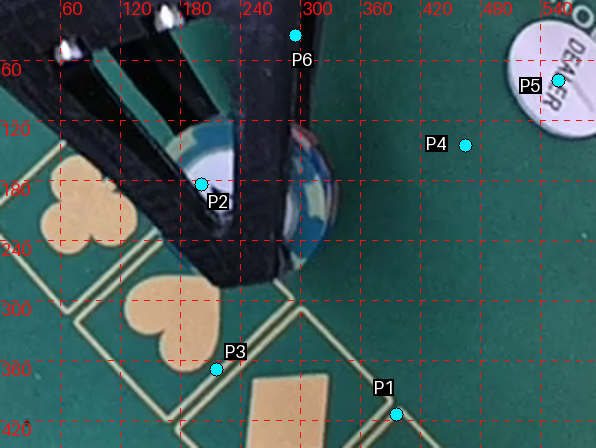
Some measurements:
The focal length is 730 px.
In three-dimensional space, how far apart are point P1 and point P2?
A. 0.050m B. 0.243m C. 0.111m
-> C.
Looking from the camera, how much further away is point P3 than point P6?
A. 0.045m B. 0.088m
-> B.
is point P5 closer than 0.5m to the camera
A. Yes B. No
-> A.
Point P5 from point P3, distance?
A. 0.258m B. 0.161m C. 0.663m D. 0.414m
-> B.
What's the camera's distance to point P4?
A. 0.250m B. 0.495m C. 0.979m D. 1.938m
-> A.
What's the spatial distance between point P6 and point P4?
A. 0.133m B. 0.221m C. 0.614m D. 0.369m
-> A.
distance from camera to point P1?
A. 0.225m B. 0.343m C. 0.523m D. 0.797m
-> A.
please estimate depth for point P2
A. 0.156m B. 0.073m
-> A.
